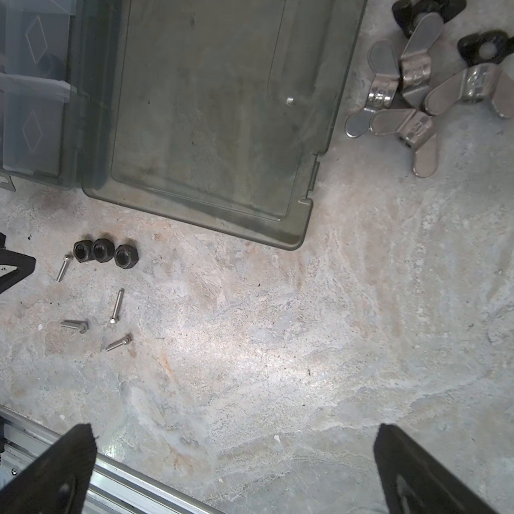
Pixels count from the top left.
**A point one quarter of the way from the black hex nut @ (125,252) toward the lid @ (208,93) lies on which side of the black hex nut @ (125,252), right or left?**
right

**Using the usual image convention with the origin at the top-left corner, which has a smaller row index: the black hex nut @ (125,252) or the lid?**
the lid

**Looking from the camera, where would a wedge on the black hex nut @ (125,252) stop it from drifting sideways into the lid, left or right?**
right

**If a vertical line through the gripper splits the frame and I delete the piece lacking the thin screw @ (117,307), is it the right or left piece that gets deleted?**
right

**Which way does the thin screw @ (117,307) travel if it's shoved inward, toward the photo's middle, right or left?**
right

